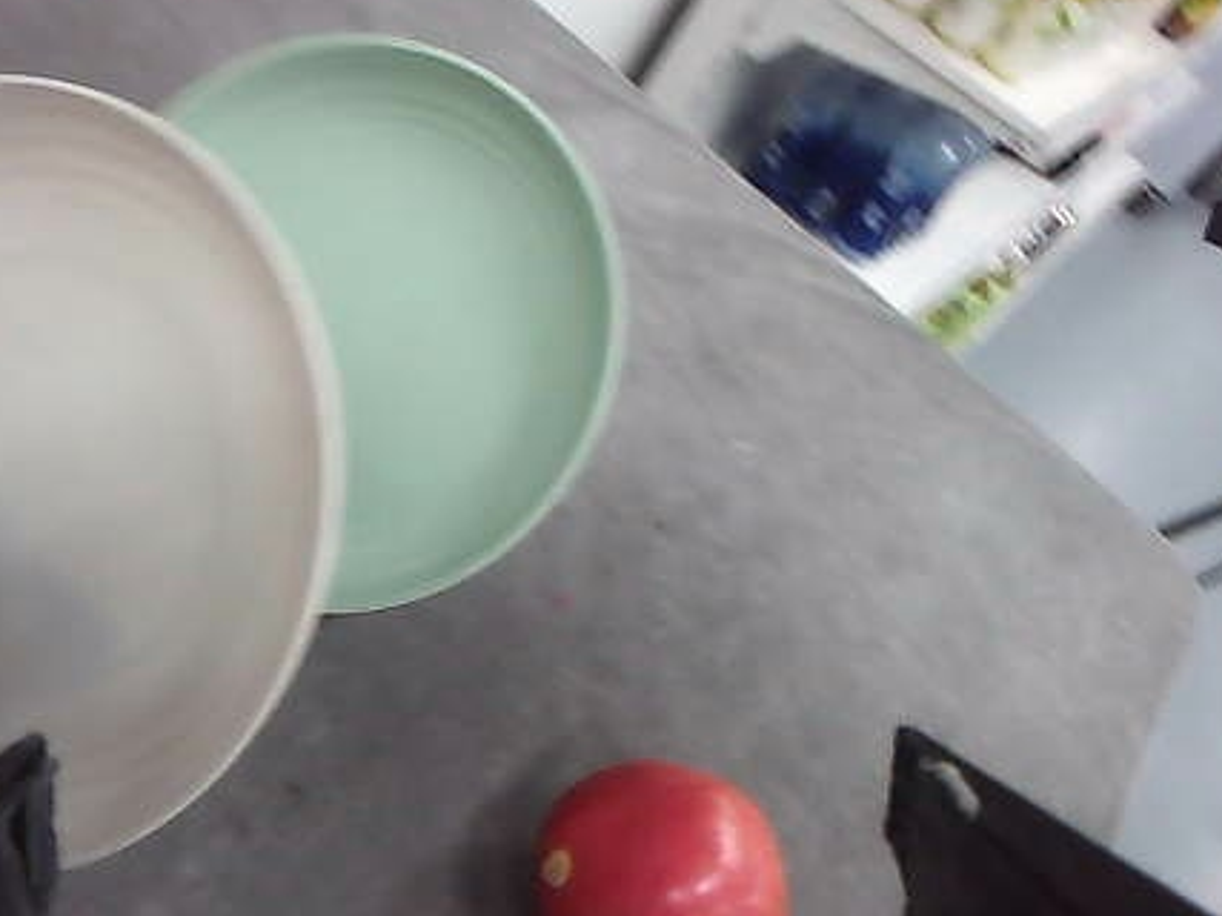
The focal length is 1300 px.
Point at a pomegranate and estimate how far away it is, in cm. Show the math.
Position in the image: (662, 891)
Endpoints: (533, 891), (788, 891)
Size in pixels = 788 - 533 = 255 px
True size ~ 8.2 cm
Distance = focal length * true size / size in pixels = 1300 * 8.2 / 255 = 41.8 cm
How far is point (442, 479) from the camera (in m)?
0.46
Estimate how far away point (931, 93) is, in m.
1.54
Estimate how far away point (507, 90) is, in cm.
44.9
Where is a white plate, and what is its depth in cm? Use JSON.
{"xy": [7, 447], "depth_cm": 36.7}
